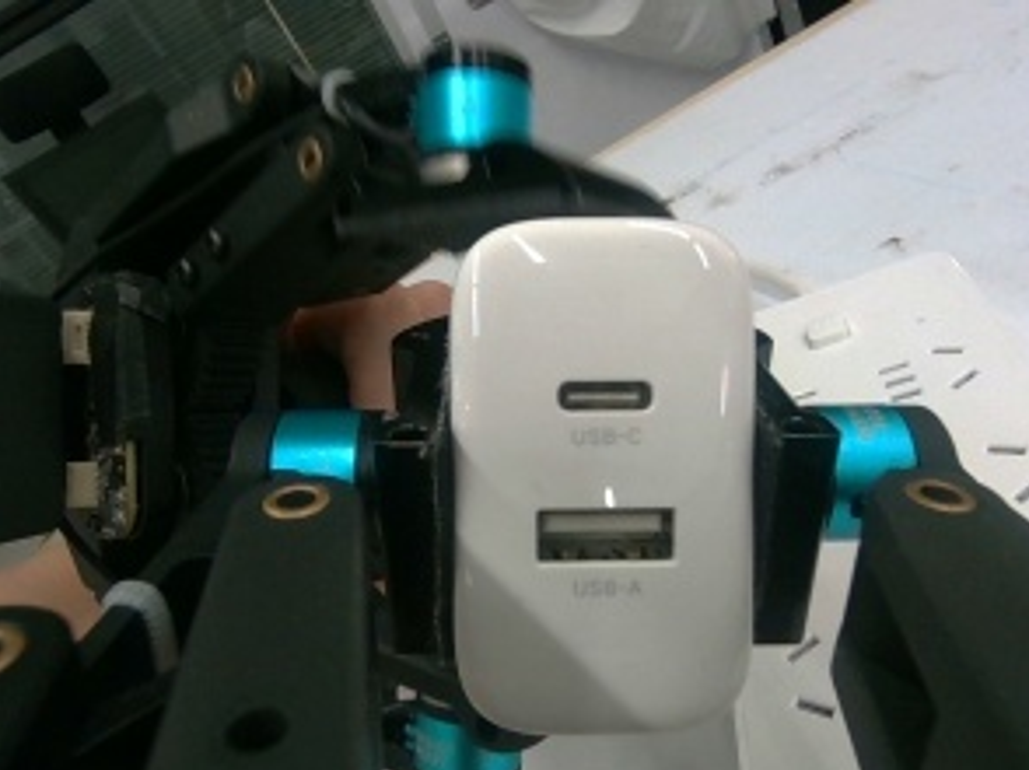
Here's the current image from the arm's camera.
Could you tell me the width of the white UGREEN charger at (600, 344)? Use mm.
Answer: 34 millimeters
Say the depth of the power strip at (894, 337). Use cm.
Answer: 22.0 centimeters
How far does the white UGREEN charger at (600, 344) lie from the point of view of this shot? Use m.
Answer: 0.089 meters
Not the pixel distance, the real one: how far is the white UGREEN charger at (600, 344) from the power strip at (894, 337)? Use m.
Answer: 0.166 meters
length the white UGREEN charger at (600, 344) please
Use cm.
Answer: 5.8 centimeters
